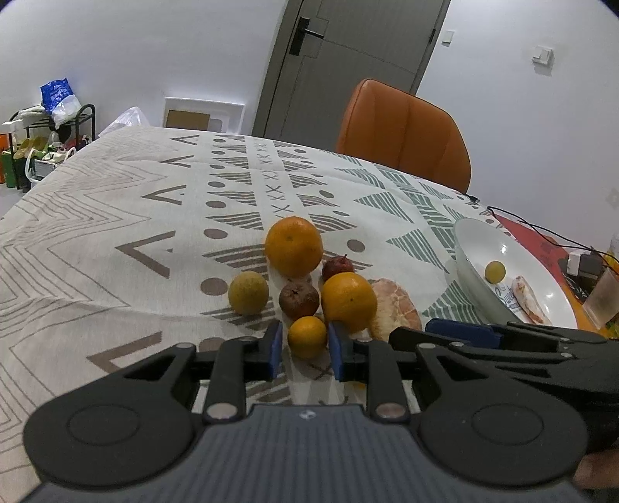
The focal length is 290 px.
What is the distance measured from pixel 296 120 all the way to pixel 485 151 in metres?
1.044

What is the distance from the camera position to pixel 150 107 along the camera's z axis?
51.39 inches

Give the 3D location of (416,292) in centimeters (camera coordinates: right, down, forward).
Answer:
(9.7, 3.0, 24.2)

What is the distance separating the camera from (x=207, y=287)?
7.27 inches

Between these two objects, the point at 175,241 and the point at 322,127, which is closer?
the point at 175,241

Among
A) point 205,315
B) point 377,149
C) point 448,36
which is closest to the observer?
point 205,315

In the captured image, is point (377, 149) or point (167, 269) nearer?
point (167, 269)

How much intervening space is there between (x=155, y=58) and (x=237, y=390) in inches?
68.91

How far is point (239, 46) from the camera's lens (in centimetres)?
120.3

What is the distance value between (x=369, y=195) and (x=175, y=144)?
0.276 metres

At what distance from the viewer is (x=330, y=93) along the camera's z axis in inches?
57.46

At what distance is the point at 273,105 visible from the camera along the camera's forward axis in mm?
1462

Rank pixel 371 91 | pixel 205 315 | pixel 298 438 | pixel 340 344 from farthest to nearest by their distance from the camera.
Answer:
pixel 371 91, pixel 205 315, pixel 340 344, pixel 298 438

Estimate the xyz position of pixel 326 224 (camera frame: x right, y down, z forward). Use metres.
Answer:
(0.018, -0.032, 0.270)

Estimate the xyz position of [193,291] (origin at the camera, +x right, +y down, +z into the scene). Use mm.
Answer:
(-75, 22, 179)

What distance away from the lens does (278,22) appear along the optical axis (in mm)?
1142

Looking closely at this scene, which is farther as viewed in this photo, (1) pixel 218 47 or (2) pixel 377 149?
(1) pixel 218 47

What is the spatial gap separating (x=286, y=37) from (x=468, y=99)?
3.277ft

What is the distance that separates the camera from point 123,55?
105.1cm

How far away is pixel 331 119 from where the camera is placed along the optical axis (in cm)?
156.5

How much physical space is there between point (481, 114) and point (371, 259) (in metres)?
1.271

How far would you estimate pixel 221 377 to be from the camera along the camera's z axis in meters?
0.074

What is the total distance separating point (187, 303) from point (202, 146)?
0.898 ft
